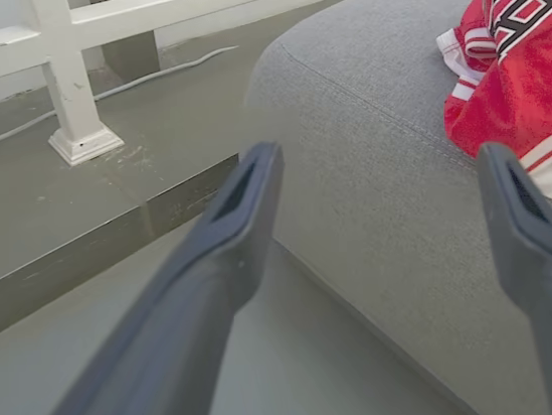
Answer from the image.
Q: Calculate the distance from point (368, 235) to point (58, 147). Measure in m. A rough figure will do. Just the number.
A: 0.51
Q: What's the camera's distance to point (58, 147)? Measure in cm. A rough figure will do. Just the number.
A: 75
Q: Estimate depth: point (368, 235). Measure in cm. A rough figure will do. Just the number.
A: 42
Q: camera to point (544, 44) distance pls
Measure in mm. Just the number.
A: 268
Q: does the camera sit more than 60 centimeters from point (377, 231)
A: Nope
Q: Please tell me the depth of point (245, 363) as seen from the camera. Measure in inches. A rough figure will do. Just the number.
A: 24
